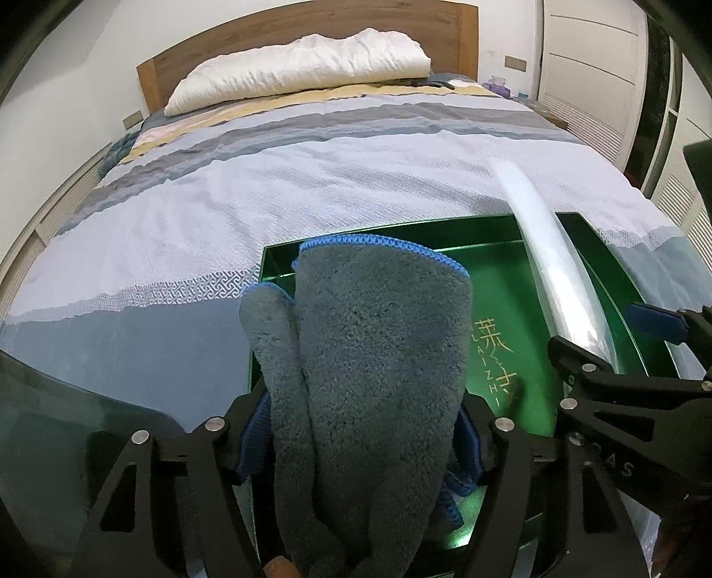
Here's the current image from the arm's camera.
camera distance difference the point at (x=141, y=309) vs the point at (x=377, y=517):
13.6cm
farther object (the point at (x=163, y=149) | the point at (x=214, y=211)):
the point at (x=163, y=149)
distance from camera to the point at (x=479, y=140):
40.0cm
